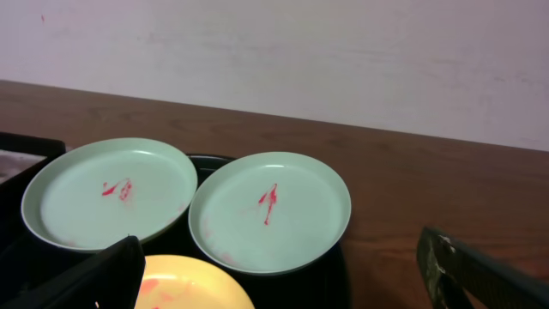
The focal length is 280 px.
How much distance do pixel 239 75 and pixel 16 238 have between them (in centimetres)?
44.4

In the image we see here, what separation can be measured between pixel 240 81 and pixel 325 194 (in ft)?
1.188

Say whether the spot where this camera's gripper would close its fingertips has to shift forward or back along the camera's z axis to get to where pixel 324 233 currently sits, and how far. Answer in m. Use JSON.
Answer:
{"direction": "forward", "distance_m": 0.190}

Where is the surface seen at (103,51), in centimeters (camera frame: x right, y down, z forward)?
(-38.4, -23.2, 62.8)

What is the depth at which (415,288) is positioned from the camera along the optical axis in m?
0.271

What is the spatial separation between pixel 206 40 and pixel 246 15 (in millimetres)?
100

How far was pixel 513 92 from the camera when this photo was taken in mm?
519

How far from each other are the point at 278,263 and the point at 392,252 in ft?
0.441

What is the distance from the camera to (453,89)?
53.6 centimetres

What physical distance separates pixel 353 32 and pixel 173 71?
0.387 meters

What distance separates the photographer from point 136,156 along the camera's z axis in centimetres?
38.9

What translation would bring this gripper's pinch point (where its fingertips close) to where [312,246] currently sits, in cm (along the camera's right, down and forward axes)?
(4.0, 5.7, 17.8)

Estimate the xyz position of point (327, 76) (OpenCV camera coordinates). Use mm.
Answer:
(112, -155, 563)

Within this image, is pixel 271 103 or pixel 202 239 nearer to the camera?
pixel 202 239

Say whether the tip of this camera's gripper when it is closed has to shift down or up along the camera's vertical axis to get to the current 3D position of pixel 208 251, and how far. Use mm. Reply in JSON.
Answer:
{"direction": "down", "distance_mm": 63}

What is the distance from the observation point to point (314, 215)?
0.311 metres

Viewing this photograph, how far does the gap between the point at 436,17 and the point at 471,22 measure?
0.194 ft

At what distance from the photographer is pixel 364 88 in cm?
56.4

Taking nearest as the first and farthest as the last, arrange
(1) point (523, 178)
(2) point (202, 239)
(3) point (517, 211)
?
(2) point (202, 239), (3) point (517, 211), (1) point (523, 178)

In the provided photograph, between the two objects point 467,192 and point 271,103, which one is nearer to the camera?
point 467,192

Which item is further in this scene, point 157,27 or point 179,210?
point 157,27

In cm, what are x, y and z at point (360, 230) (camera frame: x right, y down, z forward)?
(10.7, 9.3, 33.6)

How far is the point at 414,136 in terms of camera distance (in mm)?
582

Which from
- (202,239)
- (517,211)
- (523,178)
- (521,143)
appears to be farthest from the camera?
(521,143)

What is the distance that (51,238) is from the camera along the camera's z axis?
10.74 inches

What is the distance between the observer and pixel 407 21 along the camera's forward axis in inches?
19.46

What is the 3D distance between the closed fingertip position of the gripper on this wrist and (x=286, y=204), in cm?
23.7
